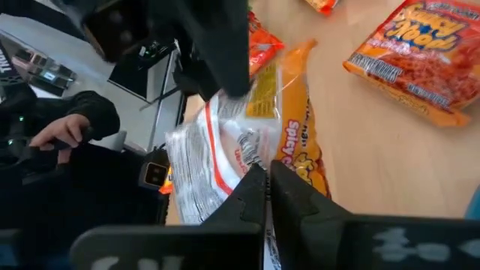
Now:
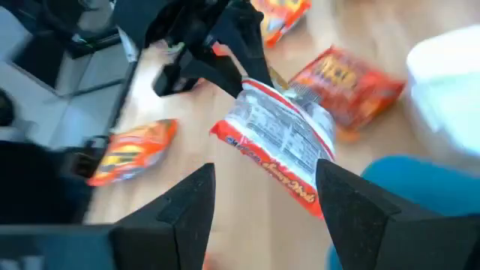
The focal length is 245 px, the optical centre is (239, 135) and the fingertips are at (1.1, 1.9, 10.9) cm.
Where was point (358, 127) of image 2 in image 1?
[469, 103]
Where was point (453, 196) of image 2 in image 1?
out of view
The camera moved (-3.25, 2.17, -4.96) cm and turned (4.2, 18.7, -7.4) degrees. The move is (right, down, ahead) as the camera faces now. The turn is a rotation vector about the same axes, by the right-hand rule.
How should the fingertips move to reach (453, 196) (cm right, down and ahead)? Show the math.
Same point in image 1: out of view, so can't triangulate
Depth ≈ 21.2 cm
Right of the camera ≈ 18.8 cm
Down from the camera ≈ 5.4 cm
Offset = (right, down, depth) − fingertips = (18.8, 5.4, 21.2) − (1.1, 1.9, 10.9) = (17.7, 3.5, 10.3) cm
If I closed now, would that point be between the fingertips? no
